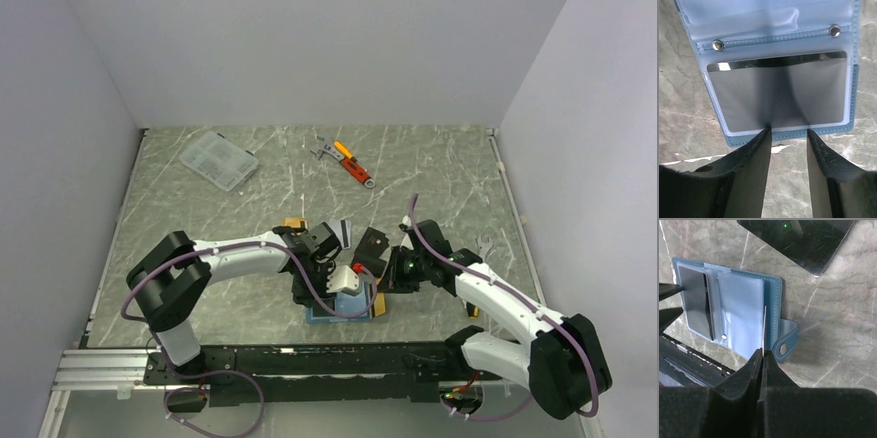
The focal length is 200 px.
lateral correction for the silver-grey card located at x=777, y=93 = 0.007 meters to the left
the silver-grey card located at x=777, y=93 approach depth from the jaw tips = 0.009 meters
